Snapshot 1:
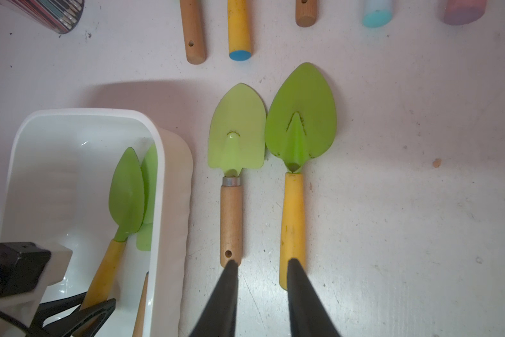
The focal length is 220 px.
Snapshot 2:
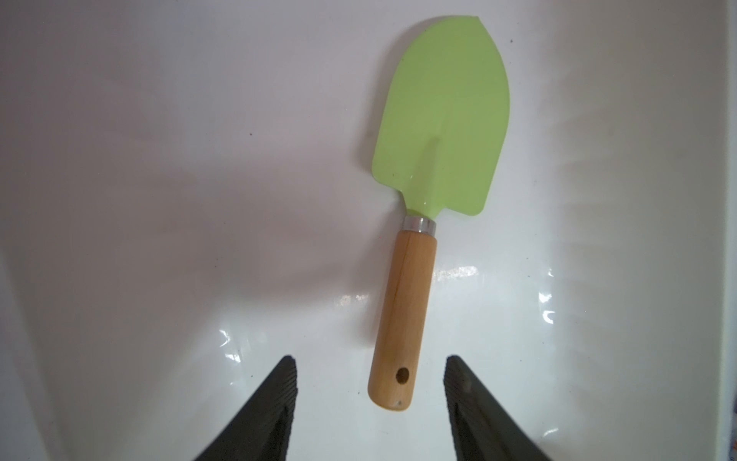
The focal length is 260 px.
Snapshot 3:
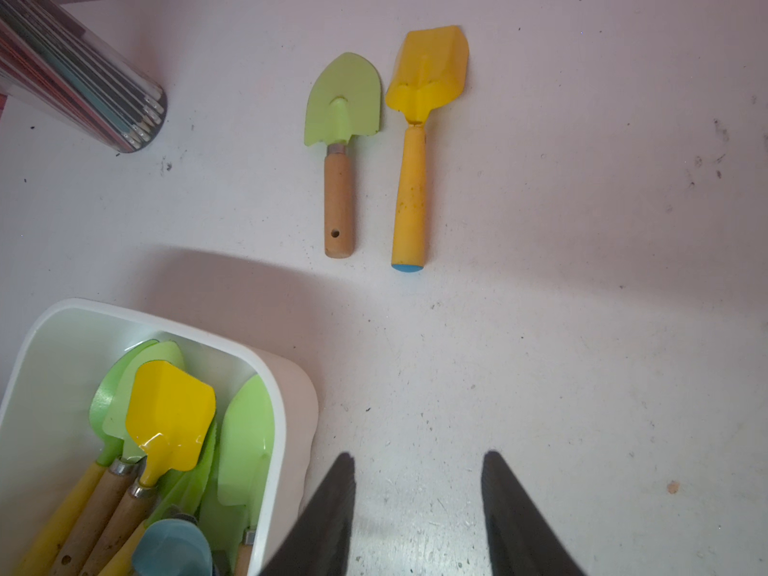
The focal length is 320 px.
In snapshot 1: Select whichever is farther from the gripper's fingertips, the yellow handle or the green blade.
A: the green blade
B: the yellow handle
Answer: A
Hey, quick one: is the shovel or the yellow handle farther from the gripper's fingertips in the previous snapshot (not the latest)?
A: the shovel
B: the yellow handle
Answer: A
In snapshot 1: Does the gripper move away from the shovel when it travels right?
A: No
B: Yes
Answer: A
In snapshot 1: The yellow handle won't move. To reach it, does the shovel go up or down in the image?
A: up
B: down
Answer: B
